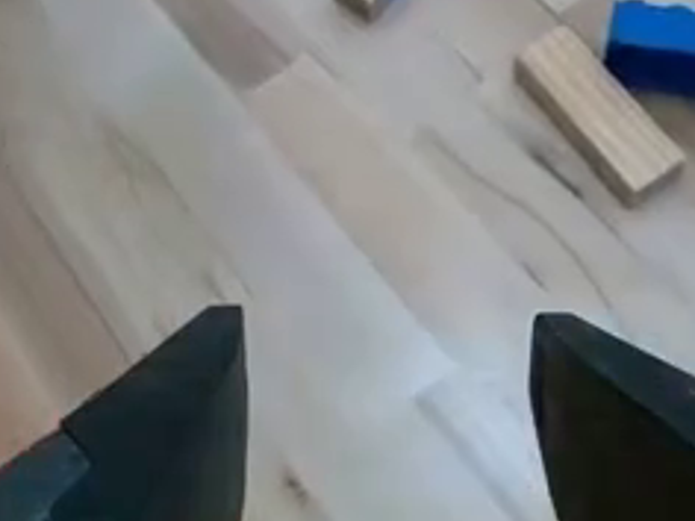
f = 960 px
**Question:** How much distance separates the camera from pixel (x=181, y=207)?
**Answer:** 15.5 inches.

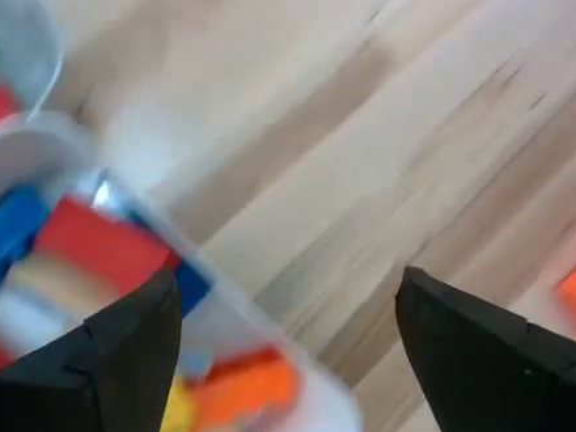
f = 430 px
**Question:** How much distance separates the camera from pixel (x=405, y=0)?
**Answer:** 11.3 inches.

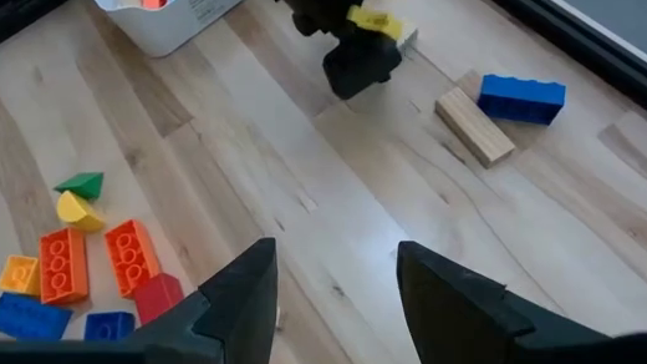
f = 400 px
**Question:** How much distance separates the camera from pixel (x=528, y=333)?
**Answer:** 2.4 inches.

